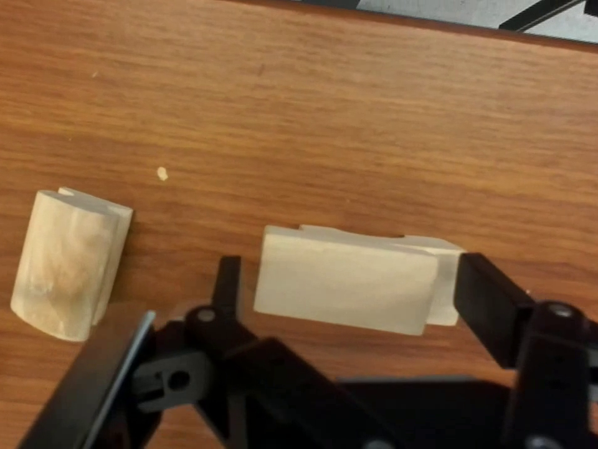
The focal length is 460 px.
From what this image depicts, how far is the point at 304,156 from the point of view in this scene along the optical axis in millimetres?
197

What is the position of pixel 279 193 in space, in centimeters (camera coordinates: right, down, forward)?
(-0.9, -1.4, 19.9)

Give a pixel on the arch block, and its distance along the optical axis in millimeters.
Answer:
(443, 290), 175 millimeters

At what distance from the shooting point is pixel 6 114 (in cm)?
18.9

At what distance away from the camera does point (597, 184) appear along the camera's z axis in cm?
20.4

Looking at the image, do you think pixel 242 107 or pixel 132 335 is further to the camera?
pixel 242 107

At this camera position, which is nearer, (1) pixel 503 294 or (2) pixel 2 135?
(1) pixel 503 294

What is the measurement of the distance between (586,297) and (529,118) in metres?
0.09

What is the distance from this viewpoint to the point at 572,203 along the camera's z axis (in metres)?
0.20

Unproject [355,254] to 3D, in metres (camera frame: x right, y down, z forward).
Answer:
(0.019, 0.010, 0.158)

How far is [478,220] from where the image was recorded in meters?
0.20

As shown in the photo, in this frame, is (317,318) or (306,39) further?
(306,39)

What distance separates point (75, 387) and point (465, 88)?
0.18 metres

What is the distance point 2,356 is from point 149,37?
159 mm

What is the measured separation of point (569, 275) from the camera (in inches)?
8.31

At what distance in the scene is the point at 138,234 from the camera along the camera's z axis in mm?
199

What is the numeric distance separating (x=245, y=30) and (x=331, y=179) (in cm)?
7.1

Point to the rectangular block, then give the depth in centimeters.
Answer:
(344, 280), 16.0 centimeters

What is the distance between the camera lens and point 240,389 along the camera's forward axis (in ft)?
0.30
